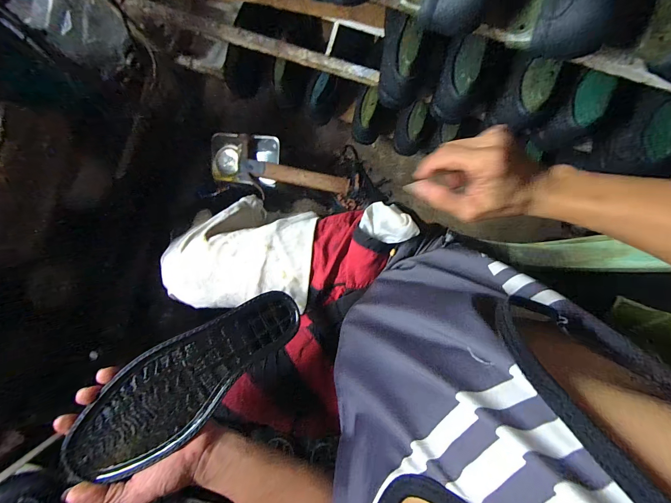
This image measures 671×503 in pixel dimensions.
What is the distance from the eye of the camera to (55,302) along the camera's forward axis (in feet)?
2.038

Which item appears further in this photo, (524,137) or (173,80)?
(173,80)

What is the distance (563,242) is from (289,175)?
54.1 cm

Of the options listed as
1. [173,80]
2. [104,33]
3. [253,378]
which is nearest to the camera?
[253,378]

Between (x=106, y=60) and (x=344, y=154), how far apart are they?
593mm

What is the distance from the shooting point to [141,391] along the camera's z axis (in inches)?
13.33

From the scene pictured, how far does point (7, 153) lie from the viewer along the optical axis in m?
0.397

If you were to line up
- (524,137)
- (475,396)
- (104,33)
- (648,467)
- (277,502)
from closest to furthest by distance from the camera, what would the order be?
1. (648,467)
2. (475,396)
3. (277,502)
4. (524,137)
5. (104,33)

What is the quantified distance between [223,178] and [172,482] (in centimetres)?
58.4

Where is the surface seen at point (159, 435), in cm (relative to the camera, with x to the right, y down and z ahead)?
(-19.3, 20.3, 33.7)

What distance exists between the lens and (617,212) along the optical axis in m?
0.267

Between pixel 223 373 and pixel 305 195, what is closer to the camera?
pixel 223 373

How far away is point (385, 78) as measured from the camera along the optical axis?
54.2 centimetres

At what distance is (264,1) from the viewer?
577 millimetres

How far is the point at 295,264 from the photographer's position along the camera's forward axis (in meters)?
0.453

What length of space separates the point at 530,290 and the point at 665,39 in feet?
1.002

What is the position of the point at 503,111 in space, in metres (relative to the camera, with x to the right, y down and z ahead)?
(0.290, -0.242, 0.522)

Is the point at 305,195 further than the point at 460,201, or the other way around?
the point at 305,195

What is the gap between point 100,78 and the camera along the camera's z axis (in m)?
0.676

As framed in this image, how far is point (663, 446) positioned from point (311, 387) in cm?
45.3

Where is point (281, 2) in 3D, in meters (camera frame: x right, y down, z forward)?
(-0.102, -0.469, 0.579)

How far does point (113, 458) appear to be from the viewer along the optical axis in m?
0.330

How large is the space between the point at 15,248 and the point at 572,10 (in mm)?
757
